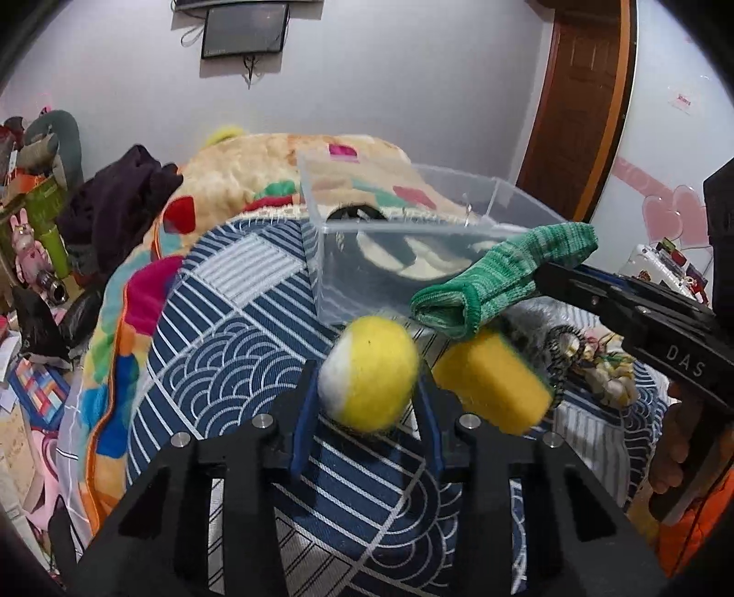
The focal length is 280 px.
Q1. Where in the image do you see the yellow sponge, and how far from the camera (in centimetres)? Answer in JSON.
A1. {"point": [494, 385], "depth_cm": 12.5}

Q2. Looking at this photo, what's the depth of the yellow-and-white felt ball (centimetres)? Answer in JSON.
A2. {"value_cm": 9.7}

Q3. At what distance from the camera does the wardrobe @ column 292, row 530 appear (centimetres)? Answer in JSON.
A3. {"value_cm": null}

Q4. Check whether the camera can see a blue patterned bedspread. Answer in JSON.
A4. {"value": true}

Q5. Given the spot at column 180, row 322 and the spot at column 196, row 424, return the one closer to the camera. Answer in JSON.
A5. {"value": "spot at column 196, row 424"}

